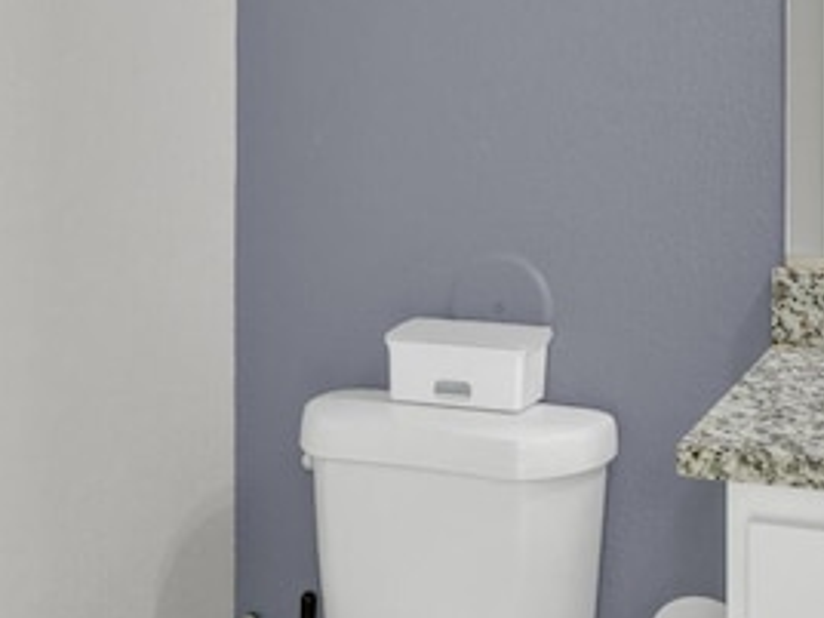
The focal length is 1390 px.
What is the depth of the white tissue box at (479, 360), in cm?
191.8
